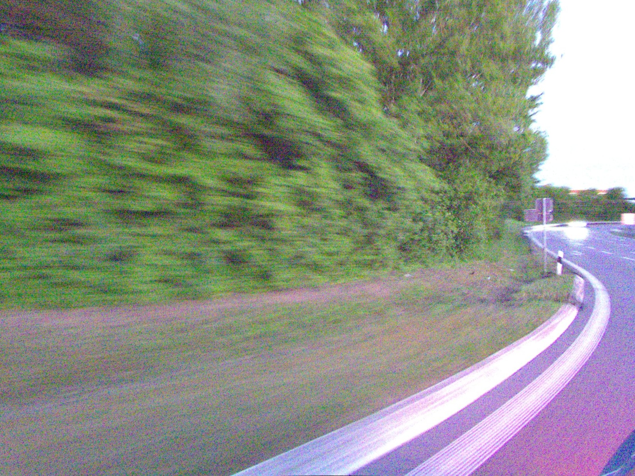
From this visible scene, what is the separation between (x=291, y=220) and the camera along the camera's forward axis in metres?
8.07

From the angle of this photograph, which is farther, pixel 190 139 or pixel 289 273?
pixel 289 273

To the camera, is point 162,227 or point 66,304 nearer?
point 66,304

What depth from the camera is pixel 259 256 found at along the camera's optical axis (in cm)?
714

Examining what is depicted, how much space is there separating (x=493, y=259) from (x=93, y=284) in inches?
659

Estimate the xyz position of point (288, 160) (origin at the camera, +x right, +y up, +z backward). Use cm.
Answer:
(-59, 154, -814)

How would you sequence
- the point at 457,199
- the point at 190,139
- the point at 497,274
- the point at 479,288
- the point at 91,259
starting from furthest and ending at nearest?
1. the point at 457,199
2. the point at 497,274
3. the point at 479,288
4. the point at 190,139
5. the point at 91,259

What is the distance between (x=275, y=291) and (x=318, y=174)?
2.39m

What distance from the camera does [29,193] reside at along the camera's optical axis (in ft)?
19.4

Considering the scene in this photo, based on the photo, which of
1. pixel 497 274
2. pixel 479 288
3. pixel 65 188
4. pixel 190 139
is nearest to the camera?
pixel 65 188

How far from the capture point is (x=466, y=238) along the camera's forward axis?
684 inches

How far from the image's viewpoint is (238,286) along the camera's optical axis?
747 cm

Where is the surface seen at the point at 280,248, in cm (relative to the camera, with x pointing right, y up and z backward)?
(-70, -19, -751)

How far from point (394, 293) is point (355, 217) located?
2.09m

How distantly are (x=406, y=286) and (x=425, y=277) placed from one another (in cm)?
179

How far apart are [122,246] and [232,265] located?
208 cm

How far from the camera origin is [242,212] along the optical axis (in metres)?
7.40

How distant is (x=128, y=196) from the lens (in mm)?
5888

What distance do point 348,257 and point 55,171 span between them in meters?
6.52

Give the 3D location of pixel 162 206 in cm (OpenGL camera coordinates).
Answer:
(-223, 43, -576)

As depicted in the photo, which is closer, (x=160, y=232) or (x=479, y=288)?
(x=160, y=232)

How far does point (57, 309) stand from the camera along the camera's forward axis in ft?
18.7

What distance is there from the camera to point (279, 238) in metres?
7.64
